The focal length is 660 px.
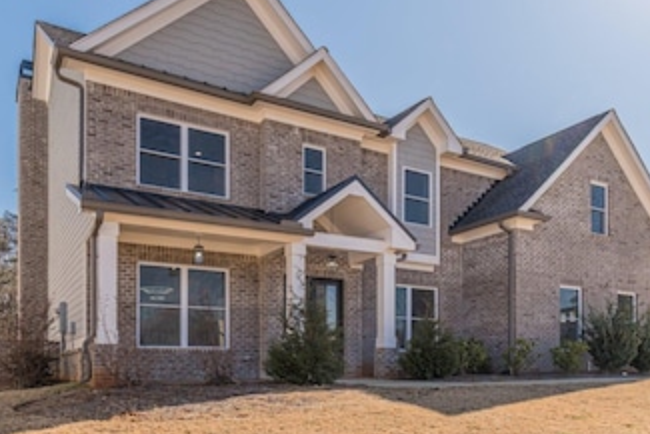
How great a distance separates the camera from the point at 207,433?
827 cm

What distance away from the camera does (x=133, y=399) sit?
33.5ft

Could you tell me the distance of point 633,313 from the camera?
20.7 metres

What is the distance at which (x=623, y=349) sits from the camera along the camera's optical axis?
715 inches

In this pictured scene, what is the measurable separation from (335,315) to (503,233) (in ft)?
18.2

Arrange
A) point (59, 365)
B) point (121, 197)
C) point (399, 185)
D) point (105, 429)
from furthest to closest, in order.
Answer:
point (399, 185) > point (59, 365) > point (121, 197) > point (105, 429)

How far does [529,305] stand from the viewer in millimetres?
18344

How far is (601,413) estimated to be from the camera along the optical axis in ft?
35.2

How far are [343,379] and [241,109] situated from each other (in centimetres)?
657

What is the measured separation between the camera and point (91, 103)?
13.1 metres

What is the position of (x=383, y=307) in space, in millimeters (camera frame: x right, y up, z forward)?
(1385, -2100, 15809)

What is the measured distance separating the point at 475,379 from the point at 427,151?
6619 millimetres

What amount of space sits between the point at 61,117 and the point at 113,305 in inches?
229

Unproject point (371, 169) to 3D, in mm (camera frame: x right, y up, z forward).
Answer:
(1252, 1328, 17750)

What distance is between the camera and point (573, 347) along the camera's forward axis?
59.9 feet

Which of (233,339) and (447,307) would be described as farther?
(447,307)

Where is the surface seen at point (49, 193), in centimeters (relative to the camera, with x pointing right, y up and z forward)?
(-742, 68, 1783)

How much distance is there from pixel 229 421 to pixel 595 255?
14.9m

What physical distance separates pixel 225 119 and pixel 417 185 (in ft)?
21.2

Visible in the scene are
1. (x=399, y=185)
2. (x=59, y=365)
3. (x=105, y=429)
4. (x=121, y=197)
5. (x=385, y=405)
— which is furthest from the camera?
(x=399, y=185)

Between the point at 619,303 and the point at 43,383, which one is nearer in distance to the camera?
the point at 43,383

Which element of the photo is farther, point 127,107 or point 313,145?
point 313,145

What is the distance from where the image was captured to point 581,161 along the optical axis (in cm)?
2011
